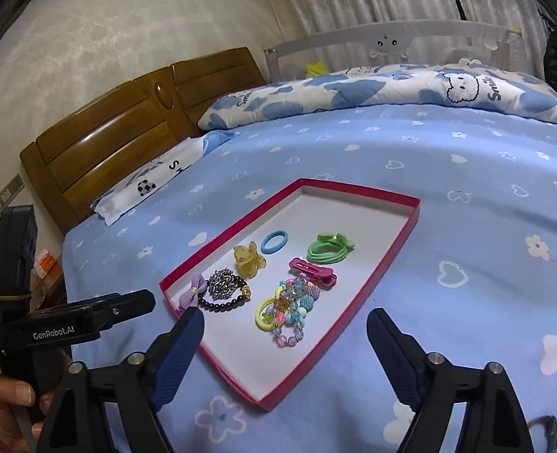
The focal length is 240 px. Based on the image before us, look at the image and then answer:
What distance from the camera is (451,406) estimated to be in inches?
1.55

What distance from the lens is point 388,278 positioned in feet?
0.708

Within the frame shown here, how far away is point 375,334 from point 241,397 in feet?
0.431

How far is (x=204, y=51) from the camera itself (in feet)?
4.362

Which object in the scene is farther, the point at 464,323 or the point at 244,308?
the point at 244,308

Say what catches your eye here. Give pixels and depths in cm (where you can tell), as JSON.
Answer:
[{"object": "bow tie band", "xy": [192, 294]}, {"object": "bed", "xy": [452, 327], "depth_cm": 14.7}, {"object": "chain", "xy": [222, 283]}, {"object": "pillow", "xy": [150, 181], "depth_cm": 82.9}, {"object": "quilt", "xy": [376, 88], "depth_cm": 79.6}, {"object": "flat clip", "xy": [313, 270], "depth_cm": 24.6}]

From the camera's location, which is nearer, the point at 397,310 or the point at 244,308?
the point at 397,310

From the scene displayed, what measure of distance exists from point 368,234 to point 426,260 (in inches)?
3.22

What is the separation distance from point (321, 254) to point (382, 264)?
0.264 feet

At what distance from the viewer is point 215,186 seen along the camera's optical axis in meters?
0.604

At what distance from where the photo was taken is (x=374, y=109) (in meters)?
0.771

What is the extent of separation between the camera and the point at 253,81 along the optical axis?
1608 mm

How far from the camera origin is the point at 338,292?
22.3 centimetres

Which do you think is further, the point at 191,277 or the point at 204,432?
the point at 191,277

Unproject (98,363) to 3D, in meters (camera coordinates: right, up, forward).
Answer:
(-0.265, -0.191, 0.226)

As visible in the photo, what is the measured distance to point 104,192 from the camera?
97.4 centimetres

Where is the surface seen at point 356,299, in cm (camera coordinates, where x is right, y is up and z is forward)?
(6.6, -6.1, 18.5)

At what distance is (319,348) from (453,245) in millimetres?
192
